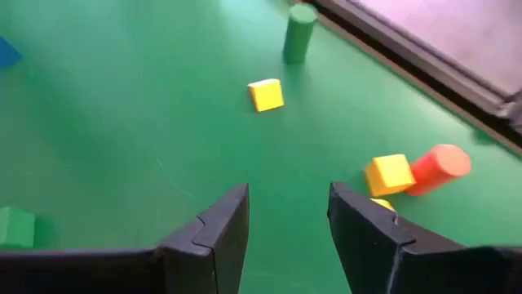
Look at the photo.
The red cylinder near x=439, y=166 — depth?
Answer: 21.4 cm
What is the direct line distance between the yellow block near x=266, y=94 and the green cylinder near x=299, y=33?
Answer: 7.8 cm
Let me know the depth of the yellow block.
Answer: 28.9 cm
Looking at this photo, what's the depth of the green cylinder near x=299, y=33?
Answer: 29.3 cm
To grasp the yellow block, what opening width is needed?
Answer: 3.4 cm
